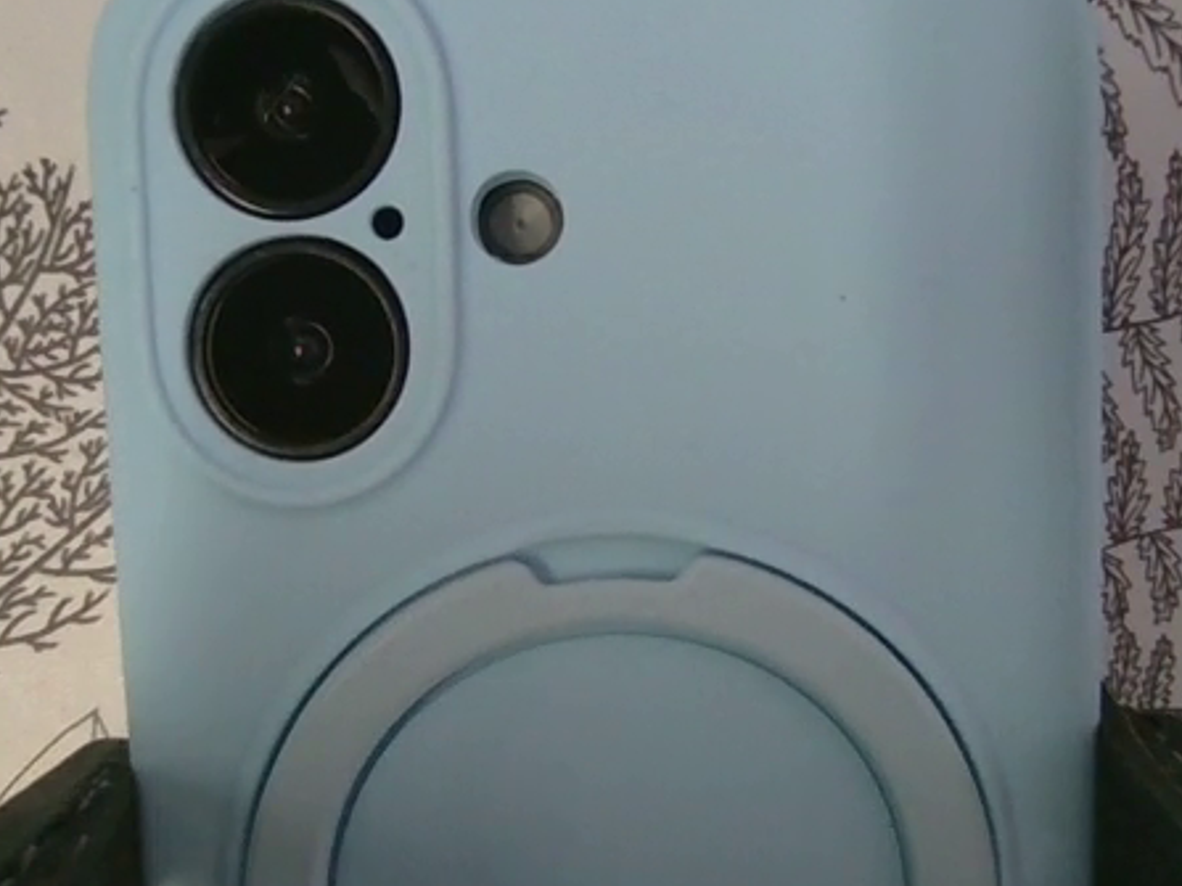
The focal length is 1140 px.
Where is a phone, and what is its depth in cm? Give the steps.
Position in the image: (596, 170)
Endpoints: (112, 448), (1096, 448)
Size in the image = 1096 − 112 = 984 px
Actual size ≈ 7.3 cm
Depth = focal length × actual size / size in the image = 1140 × 7.3 / 984 = 8.5 cm
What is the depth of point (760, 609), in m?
0.08
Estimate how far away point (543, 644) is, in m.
0.08
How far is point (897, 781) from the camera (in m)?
0.08
